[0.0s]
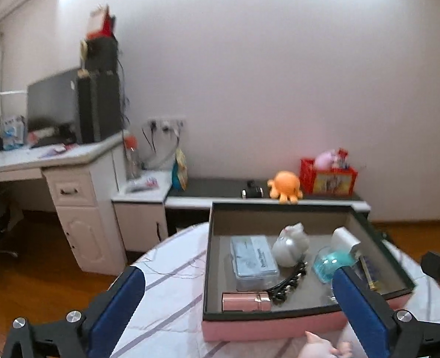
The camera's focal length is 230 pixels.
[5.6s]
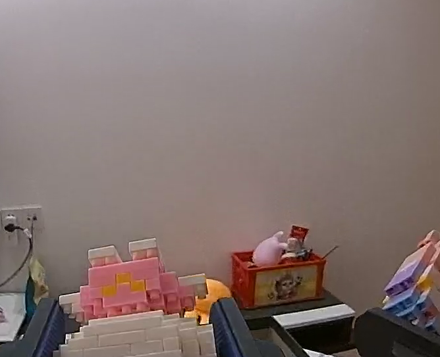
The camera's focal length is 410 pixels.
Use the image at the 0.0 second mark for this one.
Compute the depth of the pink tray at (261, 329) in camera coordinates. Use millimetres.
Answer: 198
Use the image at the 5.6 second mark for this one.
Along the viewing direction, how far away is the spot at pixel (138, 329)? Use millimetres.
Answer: 92
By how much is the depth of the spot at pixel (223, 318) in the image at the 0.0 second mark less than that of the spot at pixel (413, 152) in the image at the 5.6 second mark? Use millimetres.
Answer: 1668
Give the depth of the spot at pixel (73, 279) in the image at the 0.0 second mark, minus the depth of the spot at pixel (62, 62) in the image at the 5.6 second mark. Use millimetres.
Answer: -321
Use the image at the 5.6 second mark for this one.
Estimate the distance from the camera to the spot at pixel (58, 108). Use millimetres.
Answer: 1409
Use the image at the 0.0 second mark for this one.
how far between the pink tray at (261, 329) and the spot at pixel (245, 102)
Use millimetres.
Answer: 1272
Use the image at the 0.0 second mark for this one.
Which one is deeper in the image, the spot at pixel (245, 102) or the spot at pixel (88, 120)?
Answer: spot at pixel (245, 102)
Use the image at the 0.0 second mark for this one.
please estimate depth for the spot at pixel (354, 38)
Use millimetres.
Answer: 1096
